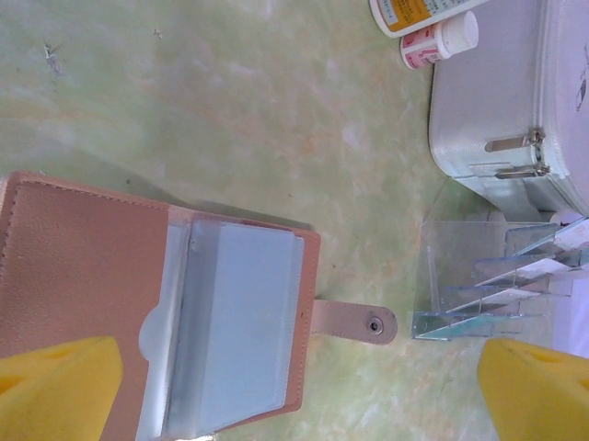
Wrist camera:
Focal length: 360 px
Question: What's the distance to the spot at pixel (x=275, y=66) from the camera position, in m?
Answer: 0.203 meters

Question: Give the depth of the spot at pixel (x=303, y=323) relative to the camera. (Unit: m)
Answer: 0.217 meters

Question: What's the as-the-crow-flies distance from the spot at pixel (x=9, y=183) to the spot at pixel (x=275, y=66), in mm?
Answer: 140 millimeters

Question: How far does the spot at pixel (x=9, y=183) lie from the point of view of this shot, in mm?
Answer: 123 millimeters

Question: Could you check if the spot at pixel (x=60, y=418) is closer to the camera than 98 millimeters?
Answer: yes

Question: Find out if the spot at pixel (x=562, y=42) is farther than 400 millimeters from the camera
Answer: no

